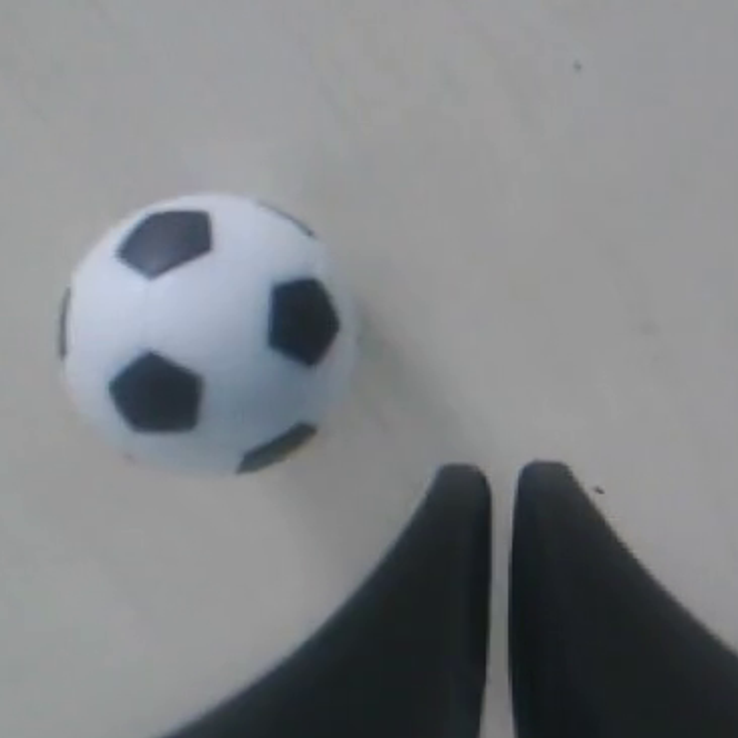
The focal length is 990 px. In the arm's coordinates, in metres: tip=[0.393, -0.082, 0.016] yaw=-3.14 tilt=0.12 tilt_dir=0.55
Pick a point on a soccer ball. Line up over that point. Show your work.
Soccer ball: pixel (206, 315)
Spot straight below the gripper: (536, 453)
Gap right in the image ≈ -0.033 m
Gap up in the image ≈ 0.035 m
Image right, in the arm's axes = (cos(yaw), sin(yaw)) = (cos(-3.14), sin(-3.14)) = (-1.000, -0.002)
Image up, in the arm's axes = (-sin(yaw), cos(yaw)) = (0.002, -1.000)
Move = gap right × image right + gap up × image up = -0.033 × (-1.000, -0.002) + 0.035 × (0.002, -1.000) = (0.033, -0.035) m
New position = tip + move = (0.393, -0.082) + (0.033, -0.035) = (0.426, -0.117) m
Length of the move = √(0.033² + (-0.035)²) = 0.048 m
Lined up before moving (within 0.02 m)? 0.048 ≥ 0.02, so no
